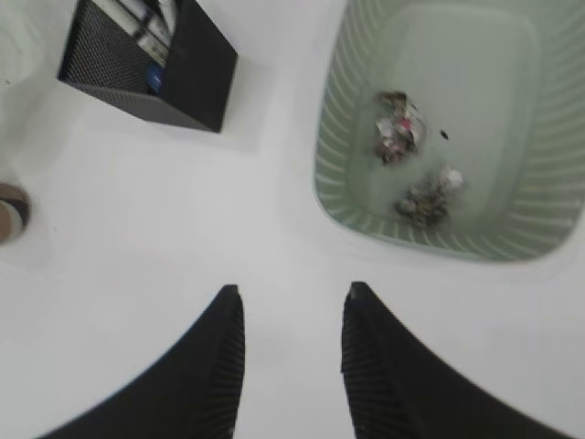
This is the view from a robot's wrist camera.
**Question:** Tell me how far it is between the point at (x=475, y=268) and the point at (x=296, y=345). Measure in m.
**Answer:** 0.15 m

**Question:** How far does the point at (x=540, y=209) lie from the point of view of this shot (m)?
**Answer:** 0.28 m

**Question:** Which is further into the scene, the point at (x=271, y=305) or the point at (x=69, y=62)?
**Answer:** the point at (x=271, y=305)

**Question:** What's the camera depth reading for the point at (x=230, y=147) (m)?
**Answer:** 0.37 m

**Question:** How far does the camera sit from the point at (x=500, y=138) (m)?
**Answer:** 0.33 m

